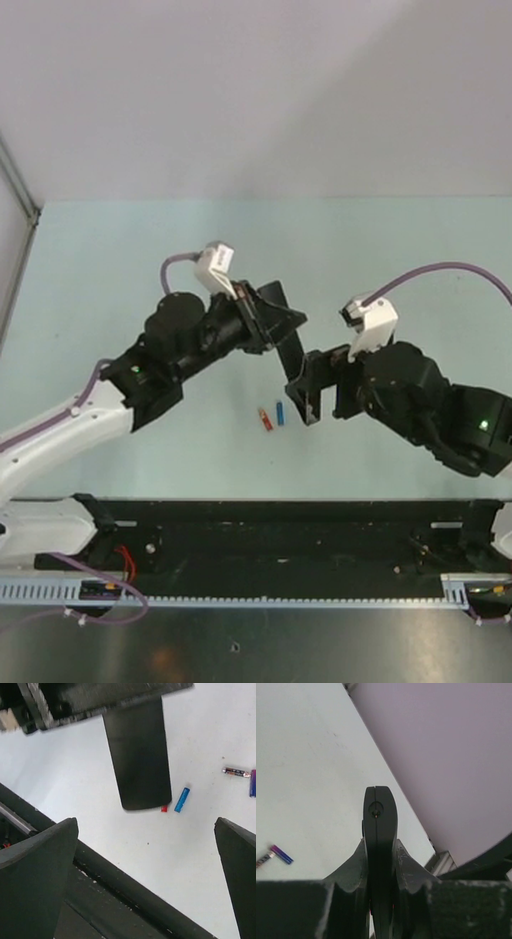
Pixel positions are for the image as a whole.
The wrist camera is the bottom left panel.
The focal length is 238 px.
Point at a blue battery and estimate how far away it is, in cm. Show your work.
Location: (181, 799)
Opposite edges: (176, 811), (187, 787)
Apparent size = sqrt((187 - 176)^2 + (811 - 787)^2) = 26 px
Actual size ≈ 4.4 cm
Depth = focal length * actual size / apparent size = 238 * 4.4 / 26 = 40.3 cm
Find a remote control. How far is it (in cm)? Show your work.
Location: (137, 762)
Opposite edges: (112, 761), (166, 750)
Apparent size = sqrt((166 - 112)^2 + (761 - 750)^2) = 55 px
Actual size ≈ 3.7 cm
Depth = focal length * actual size / apparent size = 238 * 3.7 / 55 = 16.0 cm
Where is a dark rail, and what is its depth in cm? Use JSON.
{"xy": [90, 871], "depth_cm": 42.9}
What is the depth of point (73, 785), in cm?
46.9
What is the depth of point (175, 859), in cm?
37.9
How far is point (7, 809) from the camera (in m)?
0.506
